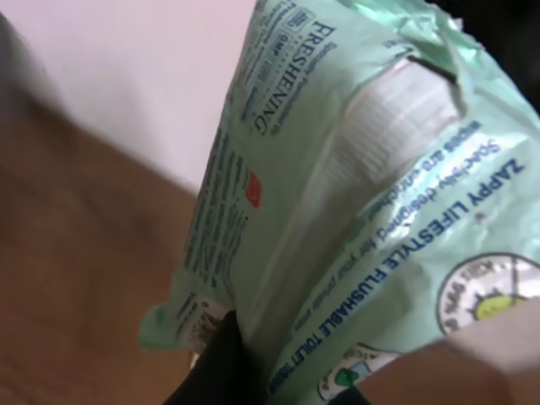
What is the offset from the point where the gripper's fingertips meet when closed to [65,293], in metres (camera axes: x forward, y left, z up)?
(0.316, 0.231, -0.070)

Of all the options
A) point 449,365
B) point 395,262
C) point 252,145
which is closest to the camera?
point 395,262

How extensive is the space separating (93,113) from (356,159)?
0.549 meters

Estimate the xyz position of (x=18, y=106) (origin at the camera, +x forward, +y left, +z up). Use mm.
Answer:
(483, 341, 131)

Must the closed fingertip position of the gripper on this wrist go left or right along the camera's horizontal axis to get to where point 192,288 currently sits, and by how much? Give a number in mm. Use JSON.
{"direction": "left", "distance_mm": 18}

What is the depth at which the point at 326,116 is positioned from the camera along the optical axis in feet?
0.214

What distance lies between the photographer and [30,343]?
14.53 inches

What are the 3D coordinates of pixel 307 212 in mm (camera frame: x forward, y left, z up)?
(68, -7, -2)

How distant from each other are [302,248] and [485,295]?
0.099 ft

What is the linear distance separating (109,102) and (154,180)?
0.423 feet

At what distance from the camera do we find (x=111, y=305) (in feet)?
1.428

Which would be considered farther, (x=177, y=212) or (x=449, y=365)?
(x=449, y=365)

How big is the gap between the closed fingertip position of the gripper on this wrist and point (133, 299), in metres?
0.408

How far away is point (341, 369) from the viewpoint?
0.060m

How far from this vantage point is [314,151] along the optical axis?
0.067 m

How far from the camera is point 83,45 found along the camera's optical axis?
448 mm

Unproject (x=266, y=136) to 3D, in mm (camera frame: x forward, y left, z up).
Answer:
(77, 1, 14)

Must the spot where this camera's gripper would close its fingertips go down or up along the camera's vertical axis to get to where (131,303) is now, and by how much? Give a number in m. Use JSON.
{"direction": "down", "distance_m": 0.092}

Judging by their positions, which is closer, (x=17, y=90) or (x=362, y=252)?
(x=362, y=252)

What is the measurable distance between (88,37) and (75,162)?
16.4 centimetres

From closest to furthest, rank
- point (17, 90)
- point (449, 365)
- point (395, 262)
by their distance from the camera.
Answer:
point (395, 262)
point (17, 90)
point (449, 365)

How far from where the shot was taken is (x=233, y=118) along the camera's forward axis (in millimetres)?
87

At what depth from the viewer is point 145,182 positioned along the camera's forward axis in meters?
0.551

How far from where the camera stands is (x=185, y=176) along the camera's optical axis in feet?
1.958

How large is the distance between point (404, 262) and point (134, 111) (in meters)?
0.523

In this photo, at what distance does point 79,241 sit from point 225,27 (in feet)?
1.025

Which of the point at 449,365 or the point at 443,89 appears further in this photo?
the point at 449,365
